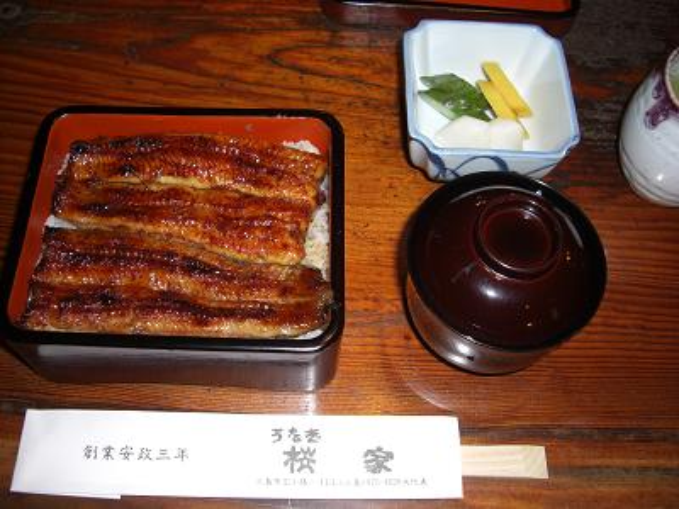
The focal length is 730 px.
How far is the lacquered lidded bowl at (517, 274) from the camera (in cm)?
35.8
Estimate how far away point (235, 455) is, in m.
0.348
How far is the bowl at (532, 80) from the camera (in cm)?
42.7
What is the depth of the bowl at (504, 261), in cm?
35.8
